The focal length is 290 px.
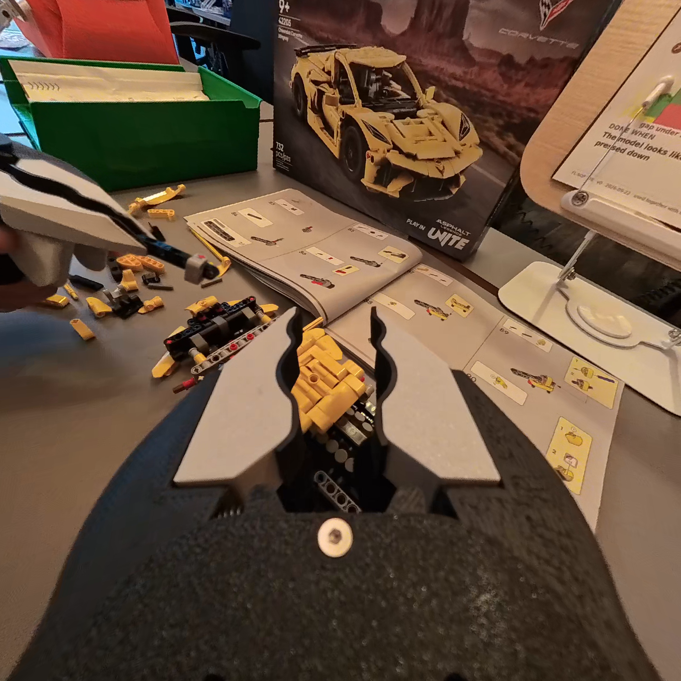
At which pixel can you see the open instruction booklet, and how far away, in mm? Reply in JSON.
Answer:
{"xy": [331, 259], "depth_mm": 350}

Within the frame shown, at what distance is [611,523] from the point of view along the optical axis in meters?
0.209

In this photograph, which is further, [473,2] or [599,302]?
[599,302]

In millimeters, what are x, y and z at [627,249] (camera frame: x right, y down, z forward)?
(2147, -680, 2134)

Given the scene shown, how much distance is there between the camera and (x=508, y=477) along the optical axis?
0.063 meters

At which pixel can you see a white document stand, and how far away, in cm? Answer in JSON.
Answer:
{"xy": [588, 306], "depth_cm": 36.9}

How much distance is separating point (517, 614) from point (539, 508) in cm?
2.2

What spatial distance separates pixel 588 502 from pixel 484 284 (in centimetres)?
26.4

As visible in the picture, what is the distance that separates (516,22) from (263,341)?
1.270ft

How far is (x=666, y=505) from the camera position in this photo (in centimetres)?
22.4

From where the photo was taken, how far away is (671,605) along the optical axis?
182 millimetres

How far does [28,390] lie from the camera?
0.210 meters

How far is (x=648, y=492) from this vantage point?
0.749ft

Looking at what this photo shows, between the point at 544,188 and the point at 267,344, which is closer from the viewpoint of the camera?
the point at 267,344

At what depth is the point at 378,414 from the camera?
0.077 m

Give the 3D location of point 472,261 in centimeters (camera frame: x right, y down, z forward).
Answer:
(19.5, -11.6, 42.0)

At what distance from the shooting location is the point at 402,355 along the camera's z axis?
0.327 ft

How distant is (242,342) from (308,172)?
0.381 meters

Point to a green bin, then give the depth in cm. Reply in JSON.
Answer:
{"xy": [139, 144], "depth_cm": 38.0}

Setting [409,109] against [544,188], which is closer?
[544,188]
